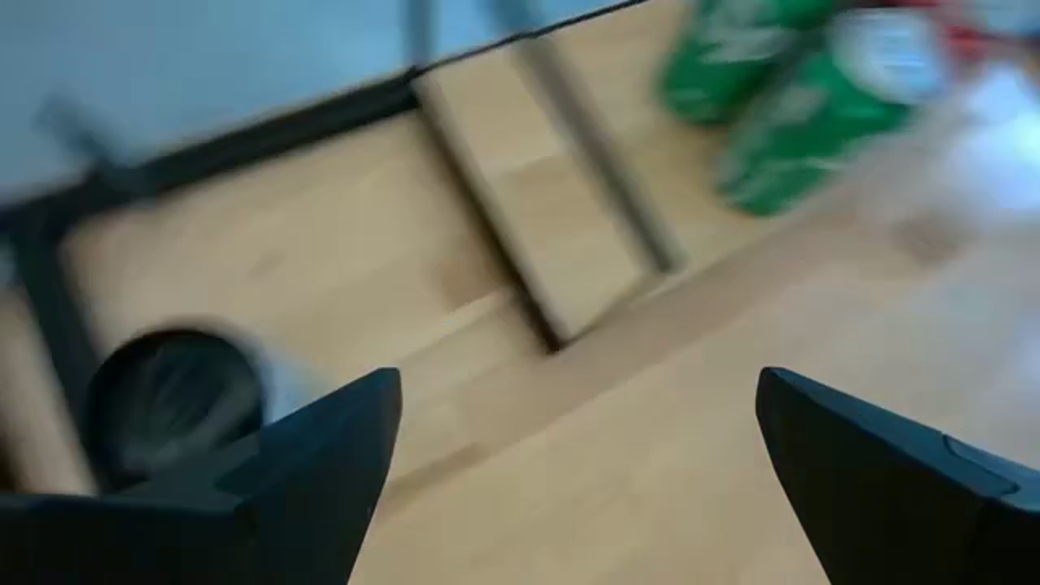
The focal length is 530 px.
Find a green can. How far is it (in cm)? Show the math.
Position in the image: (847, 96)
Edges: (791, 69), (860, 147)
Span in pixels = √((860 - 791)² + (147 - 69)²) = 104 px
Physical span ≈ 5.3 cm
Depth = focal length · physical span / span in pixels = 530 · 5.3 / 104 = 27.0 cm
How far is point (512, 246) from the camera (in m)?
0.322
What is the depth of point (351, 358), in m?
0.328
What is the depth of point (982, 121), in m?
0.493
